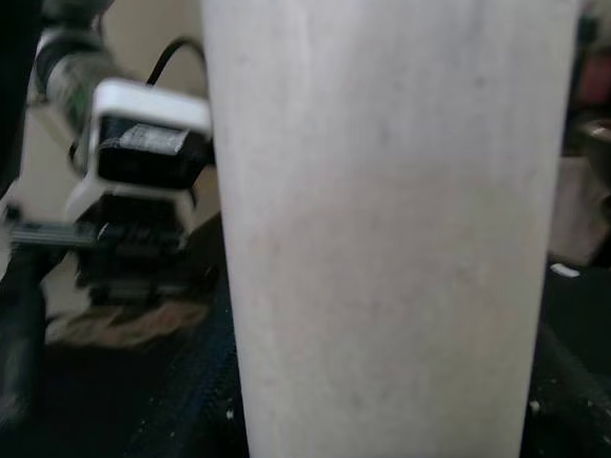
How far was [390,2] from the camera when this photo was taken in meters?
0.045

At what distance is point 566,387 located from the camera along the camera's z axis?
0.058m

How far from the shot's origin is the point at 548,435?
0.056 m

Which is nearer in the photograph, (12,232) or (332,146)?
(332,146)

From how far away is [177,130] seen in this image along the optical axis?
17.4cm

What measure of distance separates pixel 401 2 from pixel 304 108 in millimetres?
15

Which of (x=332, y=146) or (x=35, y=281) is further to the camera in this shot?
(x=35, y=281)

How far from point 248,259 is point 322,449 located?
2.6 cm

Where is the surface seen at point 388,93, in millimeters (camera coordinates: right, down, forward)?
(9, -15, 46)

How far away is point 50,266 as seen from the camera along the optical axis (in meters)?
0.190

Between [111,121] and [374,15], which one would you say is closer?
[374,15]

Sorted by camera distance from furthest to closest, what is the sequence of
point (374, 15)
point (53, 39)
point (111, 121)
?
point (53, 39) > point (111, 121) > point (374, 15)

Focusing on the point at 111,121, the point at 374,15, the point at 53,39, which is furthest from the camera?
the point at 53,39

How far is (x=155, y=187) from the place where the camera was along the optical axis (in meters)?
0.185

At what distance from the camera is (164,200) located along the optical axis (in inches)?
7.56

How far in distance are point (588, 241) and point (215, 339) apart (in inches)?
41.06

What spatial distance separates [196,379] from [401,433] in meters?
0.029

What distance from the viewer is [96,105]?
16.3 cm

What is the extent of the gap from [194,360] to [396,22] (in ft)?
0.173

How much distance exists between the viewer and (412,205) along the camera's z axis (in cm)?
4.8

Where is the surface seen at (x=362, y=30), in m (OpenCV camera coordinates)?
(0.006, -0.021, 0.045)

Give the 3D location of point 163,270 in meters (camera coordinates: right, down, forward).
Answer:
(-0.066, 0.019, 0.201)

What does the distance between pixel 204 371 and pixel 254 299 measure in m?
0.017
